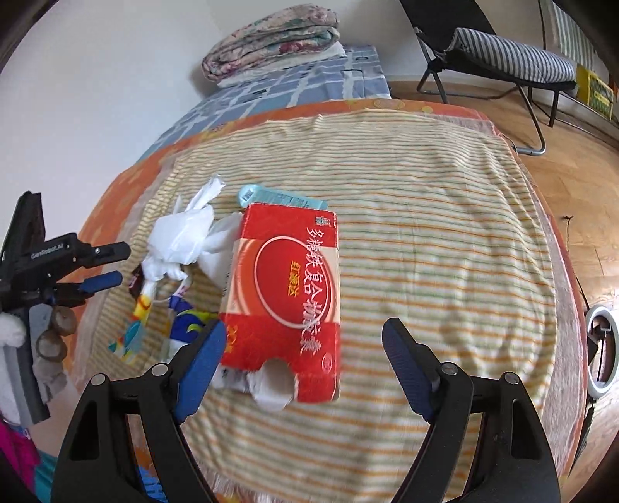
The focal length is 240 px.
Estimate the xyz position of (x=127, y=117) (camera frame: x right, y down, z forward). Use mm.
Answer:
(-771, -612, 686)

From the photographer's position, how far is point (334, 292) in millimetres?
165

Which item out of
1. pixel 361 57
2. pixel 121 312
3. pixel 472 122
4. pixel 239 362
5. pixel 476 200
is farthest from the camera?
pixel 361 57

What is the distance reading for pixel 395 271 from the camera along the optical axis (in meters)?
0.178

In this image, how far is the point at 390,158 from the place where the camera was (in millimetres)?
249

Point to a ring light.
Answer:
(602, 344)

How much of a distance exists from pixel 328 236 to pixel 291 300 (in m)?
0.062

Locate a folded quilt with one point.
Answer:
(271, 43)

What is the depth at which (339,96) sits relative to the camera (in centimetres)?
46.8

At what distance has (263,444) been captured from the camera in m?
0.129

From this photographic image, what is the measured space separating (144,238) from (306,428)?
331 millimetres

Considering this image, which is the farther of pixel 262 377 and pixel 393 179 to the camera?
pixel 393 179

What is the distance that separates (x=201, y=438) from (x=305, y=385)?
10.9 cm

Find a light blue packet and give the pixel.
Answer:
[271,197]

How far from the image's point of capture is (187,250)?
0.599 feet

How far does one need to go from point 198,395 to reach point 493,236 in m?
0.243

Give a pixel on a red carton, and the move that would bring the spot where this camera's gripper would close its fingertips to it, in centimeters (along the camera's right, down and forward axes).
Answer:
[286, 286], offset (-1.3, -1.6, 3.4)

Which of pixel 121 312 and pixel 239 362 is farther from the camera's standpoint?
pixel 121 312

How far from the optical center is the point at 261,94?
67.1 centimetres

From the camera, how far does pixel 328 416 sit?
132mm

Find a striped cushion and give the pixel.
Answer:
(511,54)

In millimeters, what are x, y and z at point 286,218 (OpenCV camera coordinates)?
(-15, -32, 195)
